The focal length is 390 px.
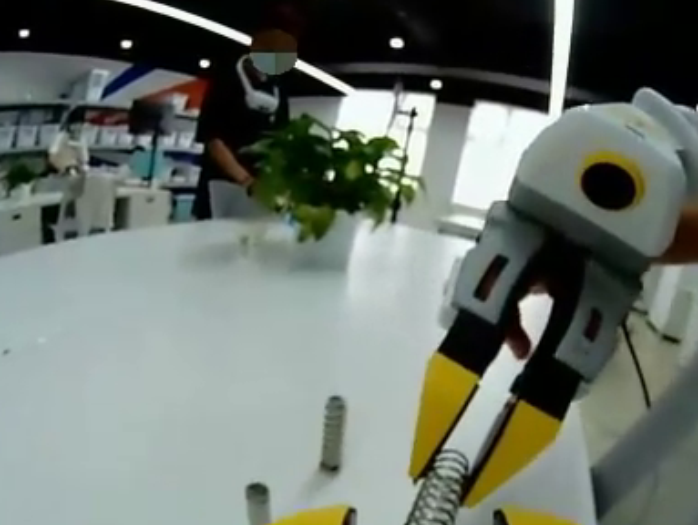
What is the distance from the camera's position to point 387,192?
0.840m

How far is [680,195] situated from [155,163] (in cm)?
433.2

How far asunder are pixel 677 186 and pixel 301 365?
0.365 meters

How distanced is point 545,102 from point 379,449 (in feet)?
17.495

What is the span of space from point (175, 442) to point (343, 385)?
6.83 inches

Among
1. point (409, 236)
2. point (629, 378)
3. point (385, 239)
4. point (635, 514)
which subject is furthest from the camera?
point (629, 378)

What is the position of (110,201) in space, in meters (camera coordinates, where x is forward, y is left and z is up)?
(2.359, 1.714, 0.499)

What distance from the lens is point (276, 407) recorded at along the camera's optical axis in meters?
0.314

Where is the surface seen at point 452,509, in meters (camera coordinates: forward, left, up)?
(0.116, -0.035, -0.089)

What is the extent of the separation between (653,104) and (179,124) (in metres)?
5.249

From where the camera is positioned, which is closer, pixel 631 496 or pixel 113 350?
pixel 631 496

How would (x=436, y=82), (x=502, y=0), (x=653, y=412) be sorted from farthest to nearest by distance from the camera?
(x=436, y=82) → (x=502, y=0) → (x=653, y=412)

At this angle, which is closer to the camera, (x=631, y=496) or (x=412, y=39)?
(x=631, y=496)

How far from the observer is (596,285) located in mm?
149

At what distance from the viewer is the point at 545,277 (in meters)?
0.174

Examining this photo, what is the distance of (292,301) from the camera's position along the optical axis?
1.972 ft

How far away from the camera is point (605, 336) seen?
5.36 inches

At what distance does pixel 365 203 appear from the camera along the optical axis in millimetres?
819

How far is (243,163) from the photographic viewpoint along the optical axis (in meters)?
1.391

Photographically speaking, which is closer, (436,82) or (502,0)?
(502,0)

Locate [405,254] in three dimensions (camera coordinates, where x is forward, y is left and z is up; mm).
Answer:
(1161, -169, 25)

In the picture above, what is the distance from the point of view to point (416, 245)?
139.9cm

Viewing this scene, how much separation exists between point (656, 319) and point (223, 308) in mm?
4747
